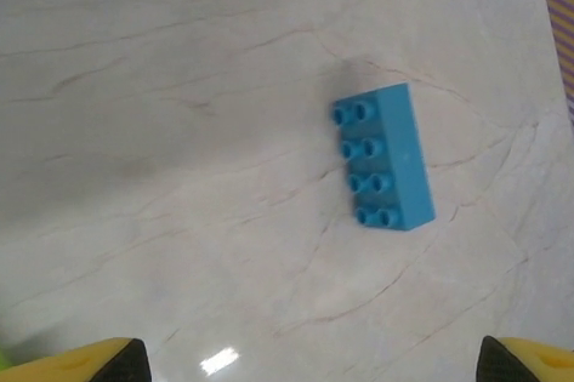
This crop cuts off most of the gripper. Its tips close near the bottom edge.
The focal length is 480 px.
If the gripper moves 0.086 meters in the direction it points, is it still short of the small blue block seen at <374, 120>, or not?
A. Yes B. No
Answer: A.
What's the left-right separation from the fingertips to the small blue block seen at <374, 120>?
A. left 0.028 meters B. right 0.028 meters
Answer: B.
